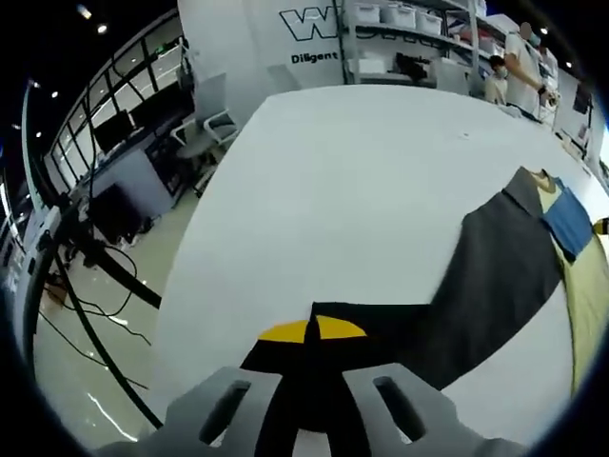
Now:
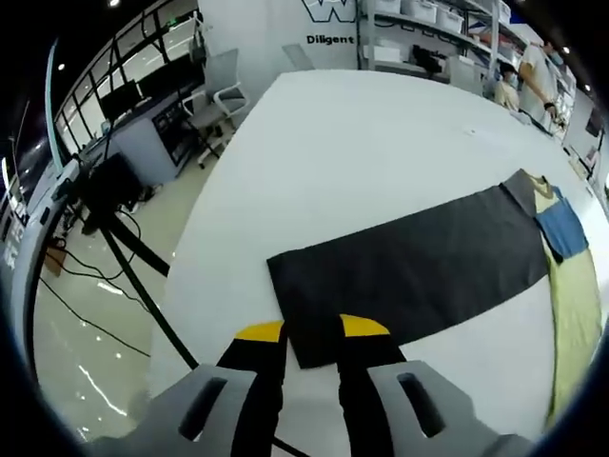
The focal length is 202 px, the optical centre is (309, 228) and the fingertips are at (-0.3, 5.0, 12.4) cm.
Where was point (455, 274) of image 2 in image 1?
[470, 307]
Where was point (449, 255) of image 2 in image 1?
[462, 285]
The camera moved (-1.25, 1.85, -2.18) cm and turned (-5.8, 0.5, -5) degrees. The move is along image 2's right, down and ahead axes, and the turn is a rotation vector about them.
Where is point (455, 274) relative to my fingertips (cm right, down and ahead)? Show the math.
Same point in image 1: (470, 307)
Lens distortion: too large to triangulate
Estimated depth ≈ 13.0 cm
Right of the camera ≈ 11.9 cm
Down from the camera ≈ 3.8 cm
Offset = (right, down, depth) − fingertips = (11.9, 3.8, 13.0) − (-0.3, 5.0, 12.4) = (12.2, -1.2, 0.6) cm
Would the fingertips close on that exact spot? no
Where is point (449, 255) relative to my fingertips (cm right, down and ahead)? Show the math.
Same point in image 1: (462, 285)
Lens distortion: too large to triangulate
Estimated depth ≈ 14.1 cm
Right of the camera ≈ 12.0 cm
Down from the camera ≈ 2.3 cm
Offset = (right, down, depth) − fingertips = (12.0, 2.3, 14.1) − (-0.3, 5.0, 12.4) = (12.3, -2.7, 1.7) cm
Would the fingertips close on that exact spot? no
